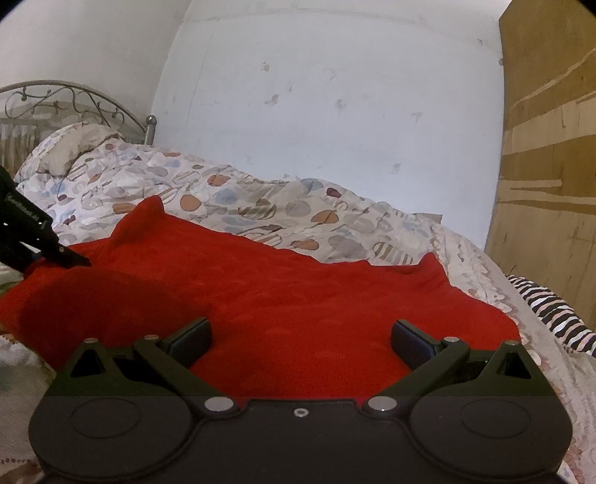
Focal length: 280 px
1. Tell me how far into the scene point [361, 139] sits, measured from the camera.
Its depth is about 1.44 m.
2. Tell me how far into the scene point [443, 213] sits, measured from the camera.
Its depth is about 1.40 m.
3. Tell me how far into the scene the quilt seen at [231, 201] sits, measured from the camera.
Its depth is about 0.63 m.
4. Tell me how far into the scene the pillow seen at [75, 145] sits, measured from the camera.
Its depth is about 0.67 m.
